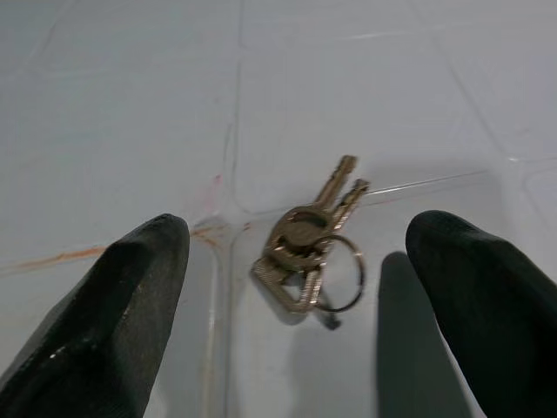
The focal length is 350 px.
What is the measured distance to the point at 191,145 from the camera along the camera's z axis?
14.5 centimetres

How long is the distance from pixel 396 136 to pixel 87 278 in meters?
0.124

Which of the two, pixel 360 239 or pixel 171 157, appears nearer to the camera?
pixel 360 239

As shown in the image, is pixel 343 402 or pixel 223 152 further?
pixel 223 152

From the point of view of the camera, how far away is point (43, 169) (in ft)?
0.453

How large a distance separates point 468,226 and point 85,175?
0.131 metres

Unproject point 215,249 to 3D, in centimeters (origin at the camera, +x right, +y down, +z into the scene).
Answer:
(-2.1, 1.4, 11.4)

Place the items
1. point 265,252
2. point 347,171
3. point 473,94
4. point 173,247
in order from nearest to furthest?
point 173,247 → point 265,252 → point 347,171 → point 473,94

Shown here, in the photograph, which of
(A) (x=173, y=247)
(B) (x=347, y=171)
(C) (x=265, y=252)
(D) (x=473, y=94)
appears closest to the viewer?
(A) (x=173, y=247)

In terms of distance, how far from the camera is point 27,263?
0.112m

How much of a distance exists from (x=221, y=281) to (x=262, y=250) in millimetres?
16

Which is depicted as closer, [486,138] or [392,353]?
[392,353]

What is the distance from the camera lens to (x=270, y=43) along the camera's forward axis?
194mm

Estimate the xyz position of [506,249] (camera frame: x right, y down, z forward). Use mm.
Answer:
(46, 9, 71)

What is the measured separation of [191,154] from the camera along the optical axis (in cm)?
14.2

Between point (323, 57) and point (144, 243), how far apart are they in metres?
0.148

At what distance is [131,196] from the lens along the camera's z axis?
129 millimetres

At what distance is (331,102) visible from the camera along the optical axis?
161 mm

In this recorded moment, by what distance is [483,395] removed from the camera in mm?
73

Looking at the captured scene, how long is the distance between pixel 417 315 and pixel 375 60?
0.444ft

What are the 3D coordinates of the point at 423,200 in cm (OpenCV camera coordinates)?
(5.1, -0.1, 12.5)

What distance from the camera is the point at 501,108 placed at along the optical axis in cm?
15.7

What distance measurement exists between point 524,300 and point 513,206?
0.074 metres
